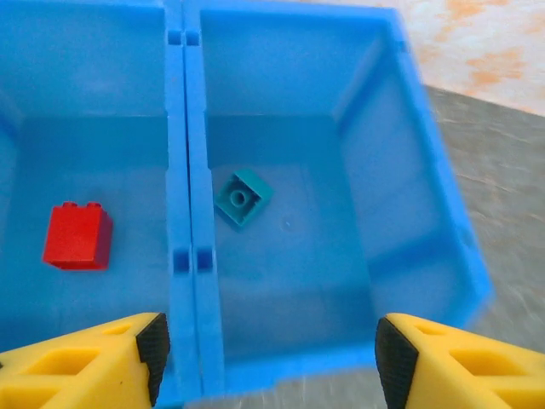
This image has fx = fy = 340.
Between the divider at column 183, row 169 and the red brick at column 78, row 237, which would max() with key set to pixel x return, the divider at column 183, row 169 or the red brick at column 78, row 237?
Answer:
The divider.
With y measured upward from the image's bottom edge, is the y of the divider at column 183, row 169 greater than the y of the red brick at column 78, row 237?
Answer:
Yes.
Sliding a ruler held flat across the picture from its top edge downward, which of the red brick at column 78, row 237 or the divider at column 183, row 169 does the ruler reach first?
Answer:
The divider.
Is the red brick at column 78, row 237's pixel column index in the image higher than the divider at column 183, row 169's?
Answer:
No.
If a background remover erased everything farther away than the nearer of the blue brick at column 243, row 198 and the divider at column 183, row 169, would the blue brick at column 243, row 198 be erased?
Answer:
Yes.
